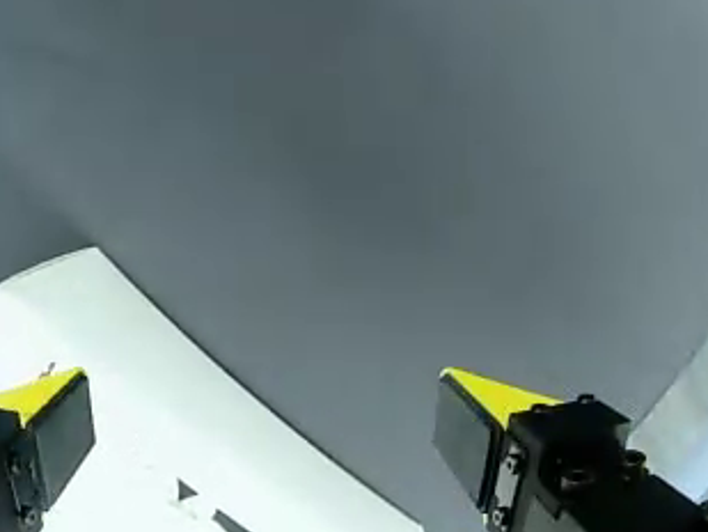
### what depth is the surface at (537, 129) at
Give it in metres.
0.343

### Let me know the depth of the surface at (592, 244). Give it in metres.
0.369

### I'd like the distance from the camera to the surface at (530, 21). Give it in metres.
0.325

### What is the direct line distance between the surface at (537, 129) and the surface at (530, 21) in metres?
0.084

